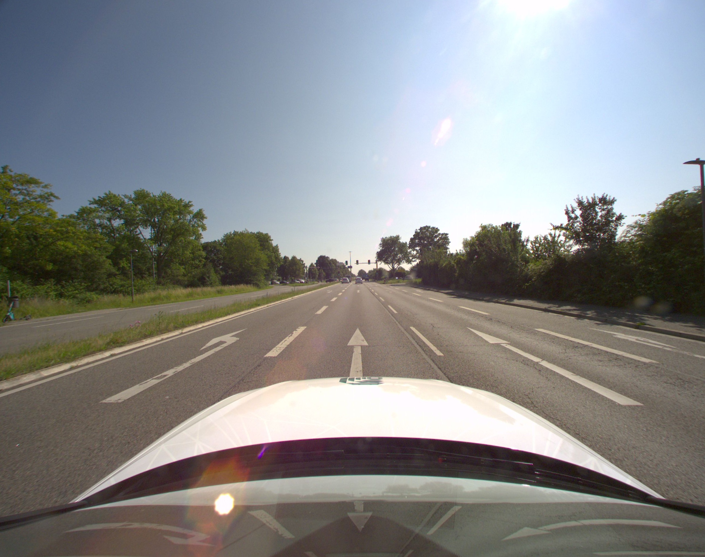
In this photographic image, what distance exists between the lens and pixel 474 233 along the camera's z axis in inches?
1019

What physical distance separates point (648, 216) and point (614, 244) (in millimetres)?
1793

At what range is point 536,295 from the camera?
16.5 meters

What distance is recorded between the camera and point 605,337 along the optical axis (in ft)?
21.8

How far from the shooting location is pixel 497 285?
69.2 feet

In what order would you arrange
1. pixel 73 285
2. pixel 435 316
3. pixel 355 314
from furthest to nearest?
pixel 73 285, pixel 355 314, pixel 435 316

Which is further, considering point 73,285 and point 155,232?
point 155,232

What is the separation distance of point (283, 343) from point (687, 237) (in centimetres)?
1461

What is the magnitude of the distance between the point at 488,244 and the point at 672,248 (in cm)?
1151

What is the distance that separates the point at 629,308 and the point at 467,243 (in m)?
15.2

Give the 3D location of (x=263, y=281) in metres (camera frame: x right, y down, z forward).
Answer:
(-21.98, 1.11, 61.62)

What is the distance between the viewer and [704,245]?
29.1 feet

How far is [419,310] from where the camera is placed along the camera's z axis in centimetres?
1213

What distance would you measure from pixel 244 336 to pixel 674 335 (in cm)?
1138

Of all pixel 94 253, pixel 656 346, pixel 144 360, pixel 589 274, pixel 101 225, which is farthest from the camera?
pixel 101 225

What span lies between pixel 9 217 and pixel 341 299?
33.9 m

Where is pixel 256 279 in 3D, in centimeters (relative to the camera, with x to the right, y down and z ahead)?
(-2148, 49, 5583)

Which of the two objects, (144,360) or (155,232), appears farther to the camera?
(155,232)

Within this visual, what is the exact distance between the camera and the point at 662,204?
10.8 meters

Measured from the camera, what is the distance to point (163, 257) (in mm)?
44868

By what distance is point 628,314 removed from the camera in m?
9.31

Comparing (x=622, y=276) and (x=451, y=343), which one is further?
(x=622, y=276)

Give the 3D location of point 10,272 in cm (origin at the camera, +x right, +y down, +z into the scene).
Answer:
(-3072, -39, 2335)
